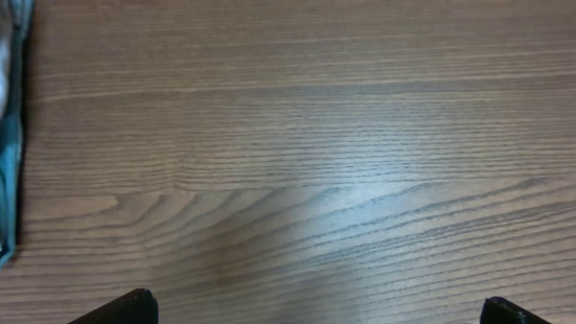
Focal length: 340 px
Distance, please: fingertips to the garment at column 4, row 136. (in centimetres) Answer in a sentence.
I'd put it at 31.1 cm.
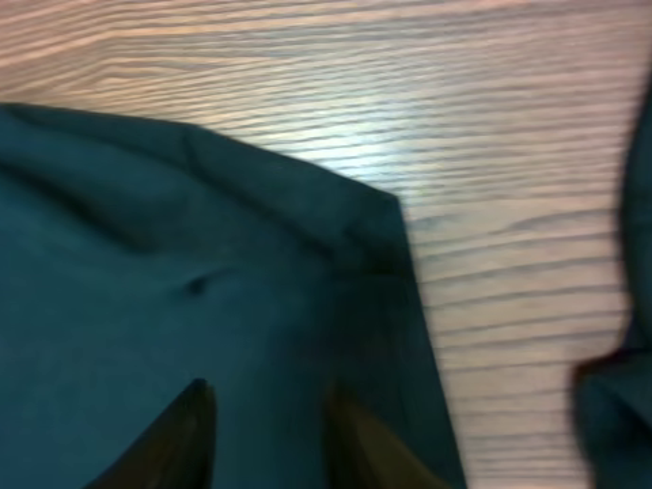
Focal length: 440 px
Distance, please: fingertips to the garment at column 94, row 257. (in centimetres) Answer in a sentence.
I'd put it at 15.4 cm.
